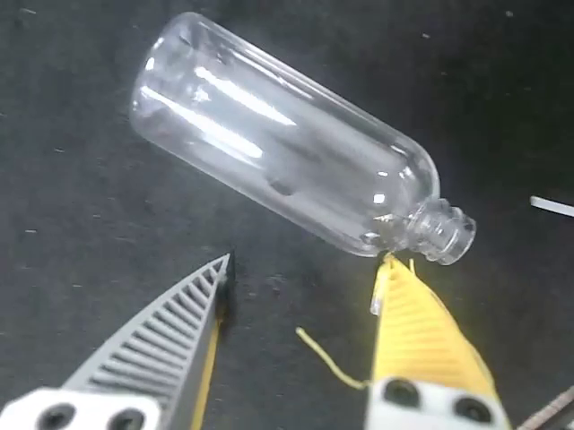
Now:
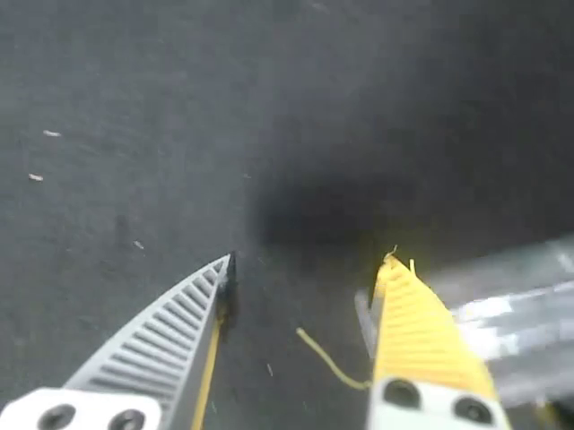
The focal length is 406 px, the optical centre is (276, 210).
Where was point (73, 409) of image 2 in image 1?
on the gripper
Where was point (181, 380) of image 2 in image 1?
on the gripper
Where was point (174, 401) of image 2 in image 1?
on the gripper
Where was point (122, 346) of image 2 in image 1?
on the gripper
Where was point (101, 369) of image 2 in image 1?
on the gripper
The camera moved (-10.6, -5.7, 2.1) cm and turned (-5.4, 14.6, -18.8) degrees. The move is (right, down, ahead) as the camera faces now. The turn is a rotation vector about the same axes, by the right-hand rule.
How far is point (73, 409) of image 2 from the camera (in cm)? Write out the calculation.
Match in image 1: it moves with the camera, so can't triangulate
Depth by eye ≈ 7.3 cm
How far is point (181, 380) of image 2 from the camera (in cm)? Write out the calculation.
Match in image 1: it moves with the camera, so can't triangulate
Depth by eye ≈ 8.6 cm
